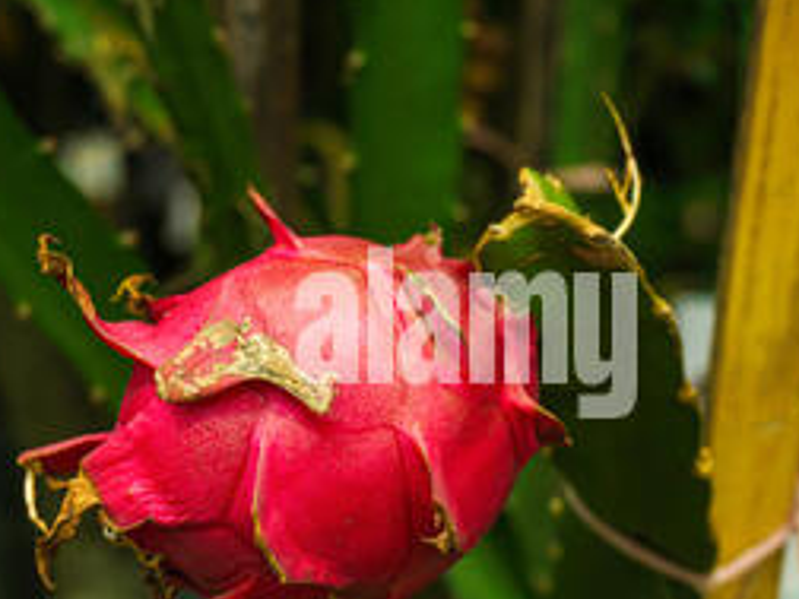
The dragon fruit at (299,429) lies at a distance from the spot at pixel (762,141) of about 15.2 cm.
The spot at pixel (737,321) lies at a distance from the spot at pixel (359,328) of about 12.4 cm.
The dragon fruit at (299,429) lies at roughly 36.7 cm from the camera.
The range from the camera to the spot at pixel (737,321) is 46.3 cm.
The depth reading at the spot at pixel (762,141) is 45.4 cm.
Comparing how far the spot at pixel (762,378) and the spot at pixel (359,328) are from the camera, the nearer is the spot at pixel (359,328).
